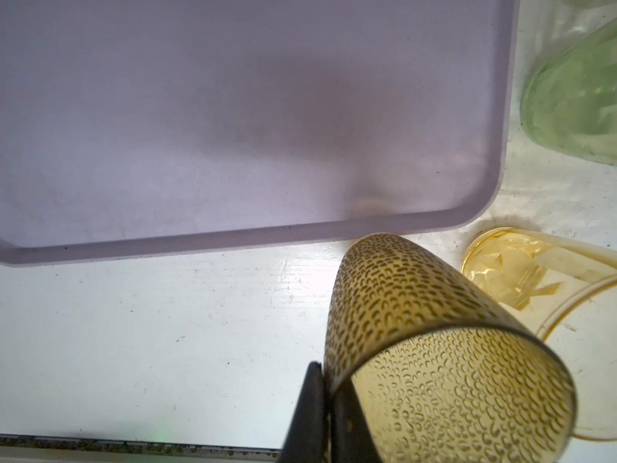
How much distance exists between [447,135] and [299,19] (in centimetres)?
11.1

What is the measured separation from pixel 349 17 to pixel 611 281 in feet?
0.567

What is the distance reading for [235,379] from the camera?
0.242 meters

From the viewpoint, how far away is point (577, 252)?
4.57 inches

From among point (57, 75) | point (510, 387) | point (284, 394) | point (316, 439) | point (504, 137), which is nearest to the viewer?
point (316, 439)

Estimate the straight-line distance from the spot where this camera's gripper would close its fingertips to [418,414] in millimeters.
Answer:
56

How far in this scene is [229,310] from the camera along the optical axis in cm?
21.9

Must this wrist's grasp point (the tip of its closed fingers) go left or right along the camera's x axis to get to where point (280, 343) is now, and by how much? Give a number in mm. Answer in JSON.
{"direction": "left", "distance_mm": 28}

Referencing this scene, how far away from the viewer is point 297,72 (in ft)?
0.520

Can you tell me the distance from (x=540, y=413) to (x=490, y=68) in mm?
164

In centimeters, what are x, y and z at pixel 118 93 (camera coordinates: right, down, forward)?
(-12.0, -8.2, 17.2)

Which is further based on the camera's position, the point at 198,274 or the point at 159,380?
the point at 159,380

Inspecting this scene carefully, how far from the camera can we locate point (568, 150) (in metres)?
0.131

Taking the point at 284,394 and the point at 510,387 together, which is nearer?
the point at 510,387

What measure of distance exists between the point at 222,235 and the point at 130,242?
0.070m

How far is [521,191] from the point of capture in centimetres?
17.0

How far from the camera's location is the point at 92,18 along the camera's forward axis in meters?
0.161

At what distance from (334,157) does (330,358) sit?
12.1 centimetres

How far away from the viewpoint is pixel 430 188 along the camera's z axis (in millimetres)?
171

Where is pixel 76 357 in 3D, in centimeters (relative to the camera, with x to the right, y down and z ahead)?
(-20.4, 10.4, 24.8)

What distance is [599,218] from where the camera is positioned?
0.170 m

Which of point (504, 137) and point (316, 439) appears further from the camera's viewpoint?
point (504, 137)

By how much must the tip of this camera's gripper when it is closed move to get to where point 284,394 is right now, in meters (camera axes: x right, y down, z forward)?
(-0.027, 0.090, 0.148)

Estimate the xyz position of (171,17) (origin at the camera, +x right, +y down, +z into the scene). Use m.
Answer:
(-0.080, -0.118, 0.157)

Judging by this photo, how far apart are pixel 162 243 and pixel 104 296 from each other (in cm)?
7.7

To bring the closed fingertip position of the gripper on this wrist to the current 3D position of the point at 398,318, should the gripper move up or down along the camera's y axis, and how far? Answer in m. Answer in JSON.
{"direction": "up", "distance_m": 0.026}

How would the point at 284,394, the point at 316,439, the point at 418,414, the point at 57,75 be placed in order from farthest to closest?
the point at 284,394
the point at 57,75
the point at 418,414
the point at 316,439
